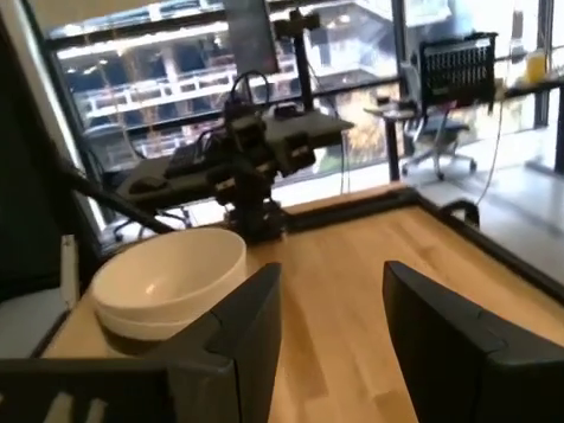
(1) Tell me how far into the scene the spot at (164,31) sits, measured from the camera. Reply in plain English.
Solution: The spot at (164,31) appears at a camera distance of 3462 millimeters.
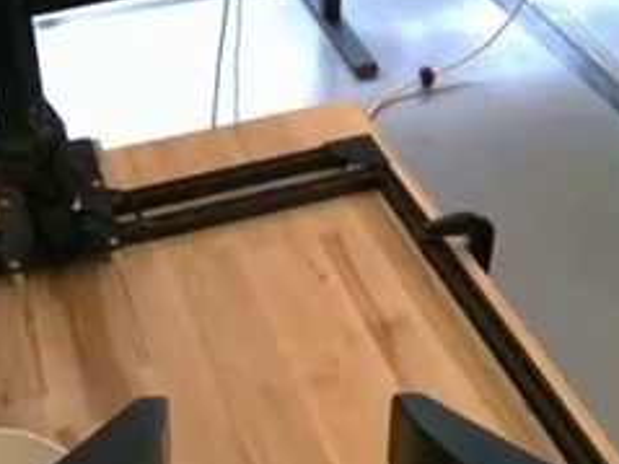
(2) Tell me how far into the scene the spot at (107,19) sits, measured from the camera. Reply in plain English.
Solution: The spot at (107,19) appears at a camera distance of 3243 millimeters.
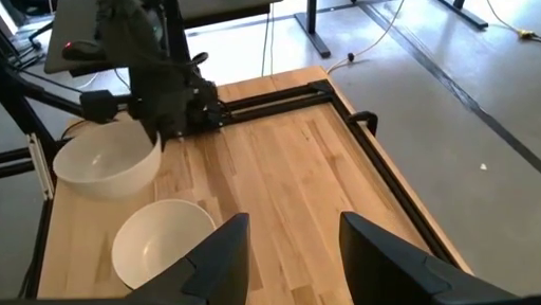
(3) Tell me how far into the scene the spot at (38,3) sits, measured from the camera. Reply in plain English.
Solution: The spot at (38,3) appears at a camera distance of 2909 millimeters.
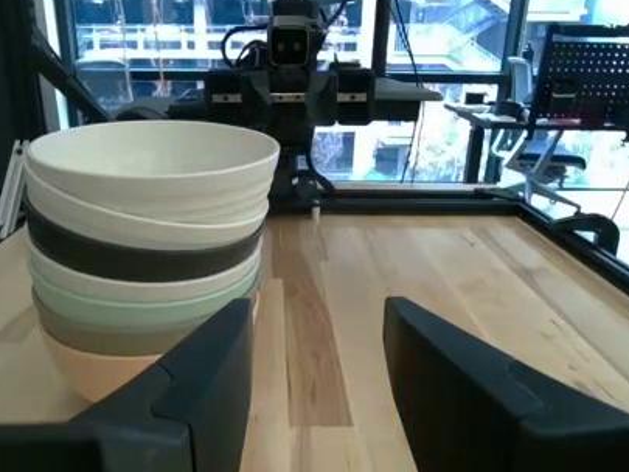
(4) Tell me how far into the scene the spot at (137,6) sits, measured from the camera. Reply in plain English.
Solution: The spot at (137,6) appears at a camera distance of 3373 millimeters.
